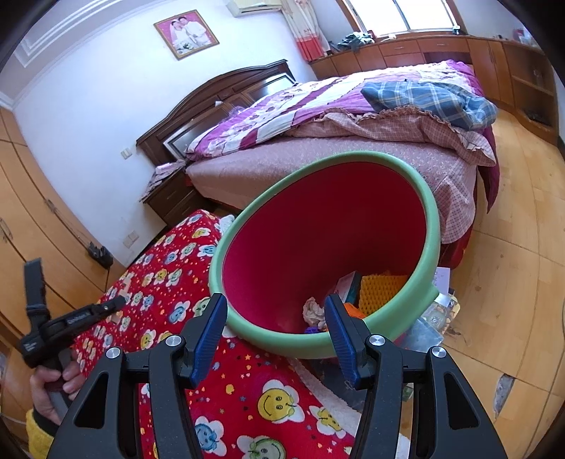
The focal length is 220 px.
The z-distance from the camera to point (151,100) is 151.3 centimeters.
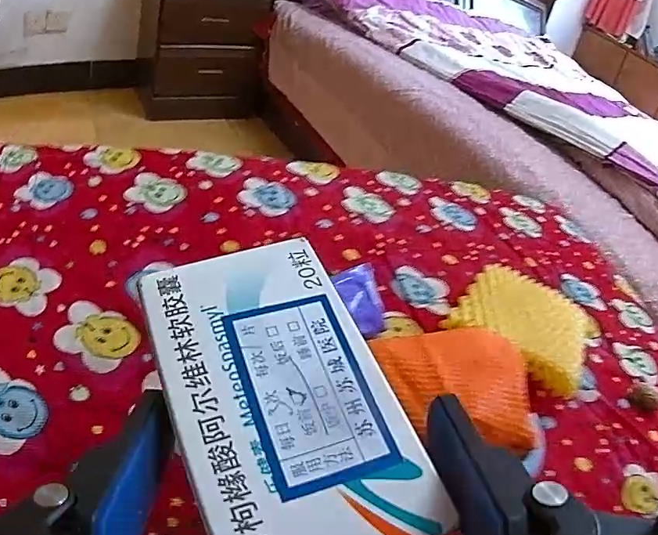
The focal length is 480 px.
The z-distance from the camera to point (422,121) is 102.1 centimeters.
